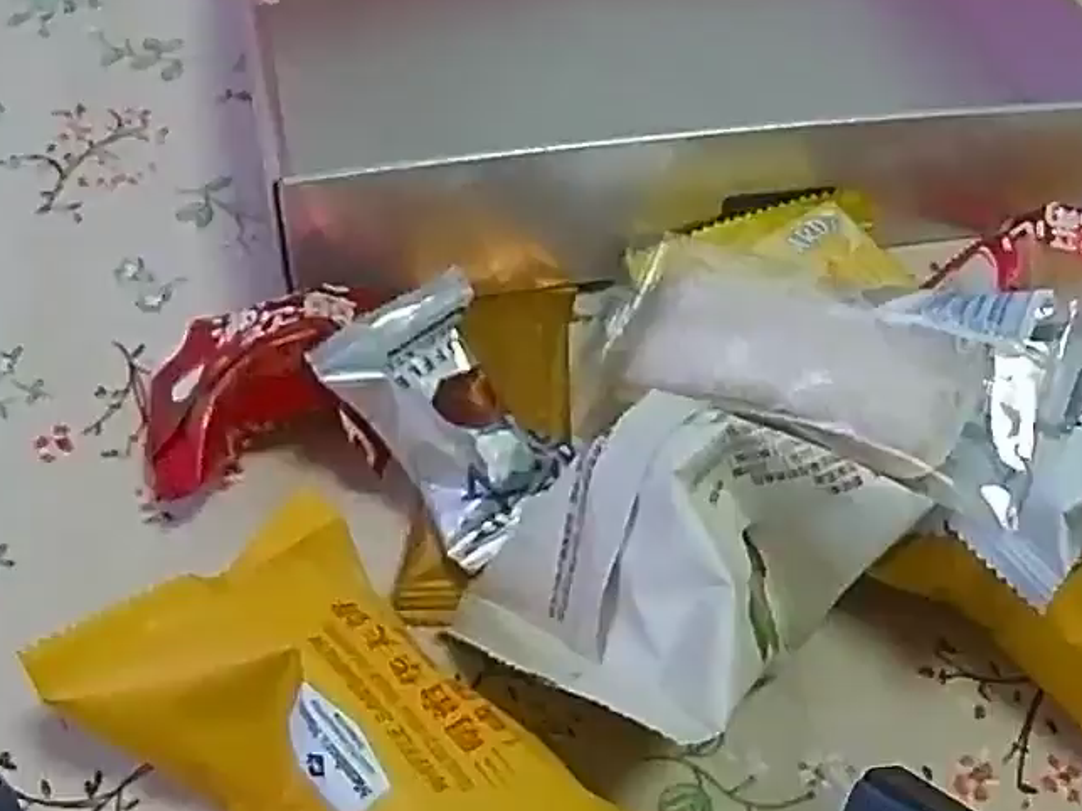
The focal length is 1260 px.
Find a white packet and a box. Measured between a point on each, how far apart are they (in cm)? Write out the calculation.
White packet: pixel (690, 544), depth ≈ 21.2 cm
Box: pixel (522, 51), depth ≈ 38.9 cm
Gap in the image plane ≈ 15.0 cm
Depth gap = 38.9 - 21.2 = 17.7 cm
Distance = √(gap in the image plane² + depth gap²) = √(15.0² + 17.7²) = 23.2 cm
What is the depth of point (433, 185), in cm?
28.9
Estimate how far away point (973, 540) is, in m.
0.218
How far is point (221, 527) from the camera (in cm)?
28.3
